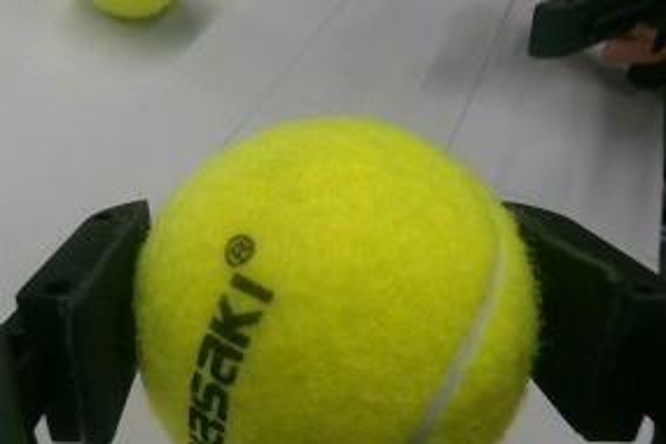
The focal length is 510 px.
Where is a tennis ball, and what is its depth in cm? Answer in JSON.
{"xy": [335, 290], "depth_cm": 6.9}
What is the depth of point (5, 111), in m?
0.22
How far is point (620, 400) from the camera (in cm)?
8.2
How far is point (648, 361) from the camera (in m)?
0.08
